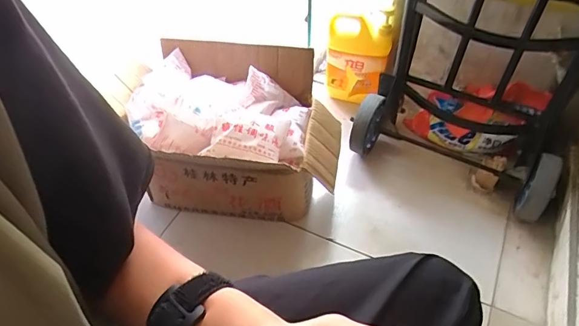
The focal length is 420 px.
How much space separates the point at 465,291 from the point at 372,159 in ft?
1.771

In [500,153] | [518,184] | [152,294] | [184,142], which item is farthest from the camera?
[500,153]

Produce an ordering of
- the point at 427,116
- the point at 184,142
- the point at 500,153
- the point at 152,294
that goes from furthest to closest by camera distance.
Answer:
1. the point at 427,116
2. the point at 500,153
3. the point at 184,142
4. the point at 152,294

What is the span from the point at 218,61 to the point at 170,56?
9.6cm

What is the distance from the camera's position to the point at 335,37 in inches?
39.08

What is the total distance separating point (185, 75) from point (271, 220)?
338mm

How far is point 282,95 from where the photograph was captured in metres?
0.821

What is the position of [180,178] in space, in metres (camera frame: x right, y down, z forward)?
(-0.204, 0.029, 0.790)

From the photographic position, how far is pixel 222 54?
878 millimetres

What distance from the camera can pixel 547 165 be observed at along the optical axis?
30.00 inches

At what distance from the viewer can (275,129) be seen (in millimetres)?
720

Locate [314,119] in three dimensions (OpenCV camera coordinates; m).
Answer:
(0.049, -0.086, 0.833)

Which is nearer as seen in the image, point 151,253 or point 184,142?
point 151,253

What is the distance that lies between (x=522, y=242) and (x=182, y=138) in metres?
0.666

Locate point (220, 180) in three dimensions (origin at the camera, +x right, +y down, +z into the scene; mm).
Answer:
(-124, 31, 764)

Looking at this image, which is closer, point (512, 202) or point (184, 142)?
point (184, 142)

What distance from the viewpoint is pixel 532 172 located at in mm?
782

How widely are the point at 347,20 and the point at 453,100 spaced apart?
0.948ft

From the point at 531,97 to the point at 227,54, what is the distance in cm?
60.8

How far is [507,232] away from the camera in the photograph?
0.831 m

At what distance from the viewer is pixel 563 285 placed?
685 millimetres

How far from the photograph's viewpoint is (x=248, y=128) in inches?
27.68

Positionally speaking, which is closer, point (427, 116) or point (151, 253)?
point (151, 253)
